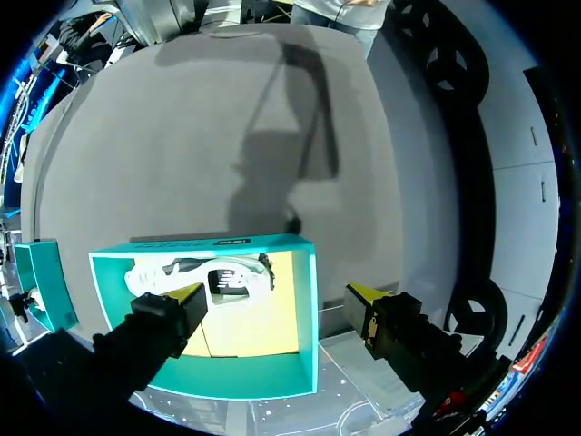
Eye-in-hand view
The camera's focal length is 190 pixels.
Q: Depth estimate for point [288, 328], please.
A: 37.1 centimeters.
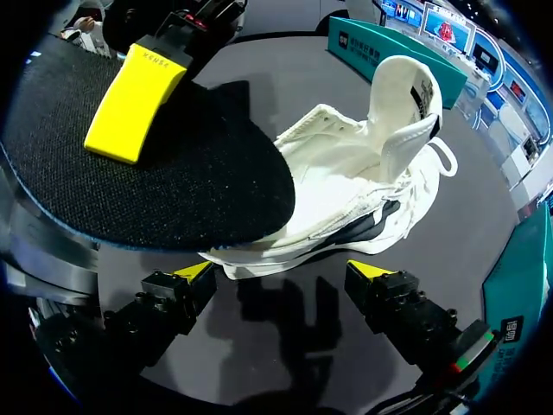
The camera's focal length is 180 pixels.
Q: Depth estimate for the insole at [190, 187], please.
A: 5.8 centimeters.
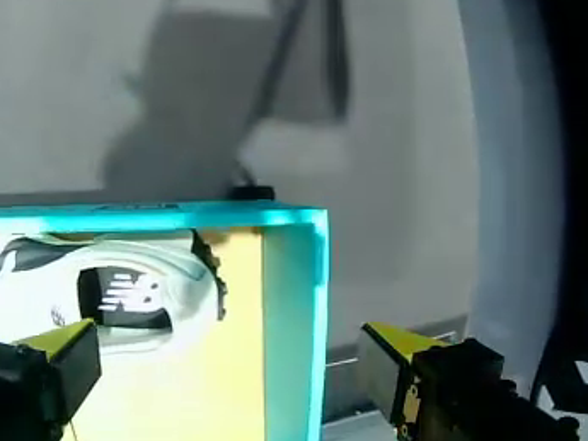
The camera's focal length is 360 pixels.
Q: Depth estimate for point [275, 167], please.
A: 33.1 centimeters.
